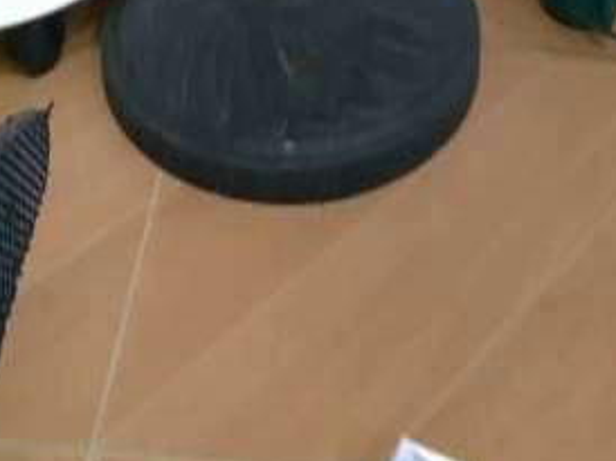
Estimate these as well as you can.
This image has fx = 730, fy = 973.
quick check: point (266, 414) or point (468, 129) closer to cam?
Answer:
Point (266, 414).
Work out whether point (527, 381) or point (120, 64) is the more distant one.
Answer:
It would be point (120, 64).
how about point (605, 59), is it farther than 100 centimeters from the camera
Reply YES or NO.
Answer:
NO
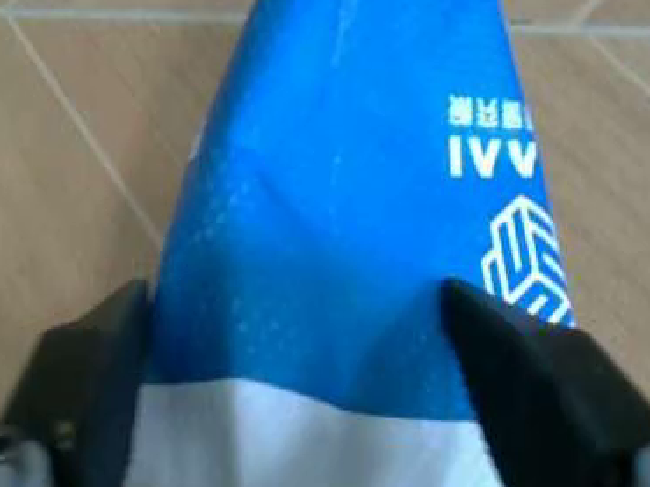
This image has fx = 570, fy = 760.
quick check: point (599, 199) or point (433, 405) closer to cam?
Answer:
Point (433, 405).
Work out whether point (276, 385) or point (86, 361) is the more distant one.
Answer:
It would be point (276, 385).
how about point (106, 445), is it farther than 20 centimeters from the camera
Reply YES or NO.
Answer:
NO
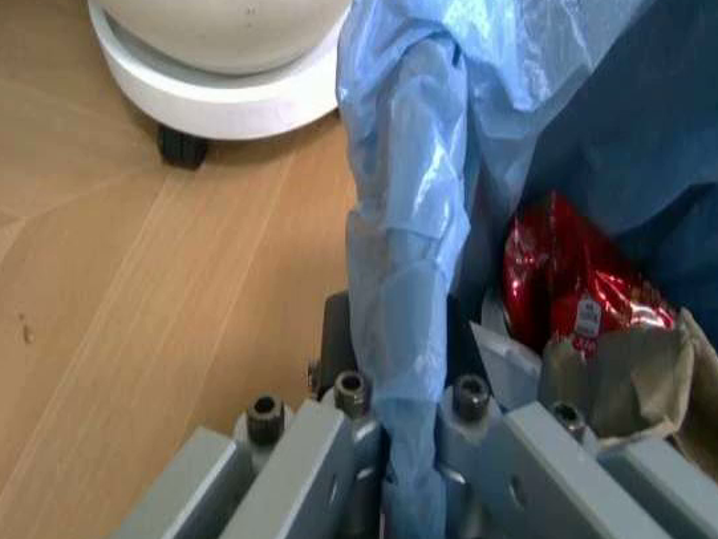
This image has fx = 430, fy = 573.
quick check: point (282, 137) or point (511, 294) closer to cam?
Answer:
Point (511, 294).
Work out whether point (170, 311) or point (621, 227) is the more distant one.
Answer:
It would be point (170, 311).
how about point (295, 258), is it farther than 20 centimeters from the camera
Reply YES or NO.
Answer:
YES
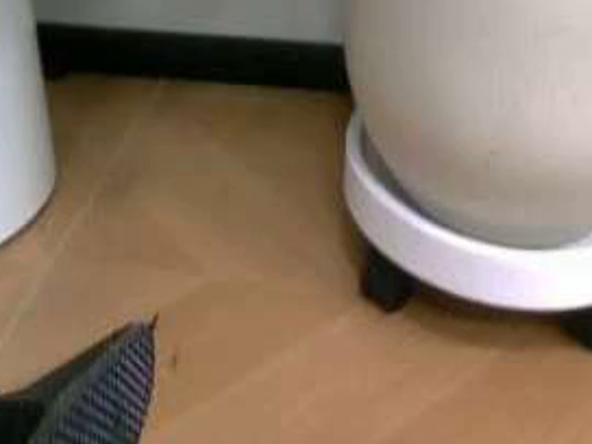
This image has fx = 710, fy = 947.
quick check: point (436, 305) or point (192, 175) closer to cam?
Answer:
Point (436, 305).
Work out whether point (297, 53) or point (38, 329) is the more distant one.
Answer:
It would be point (297, 53).
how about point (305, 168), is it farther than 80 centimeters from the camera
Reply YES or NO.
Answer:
YES
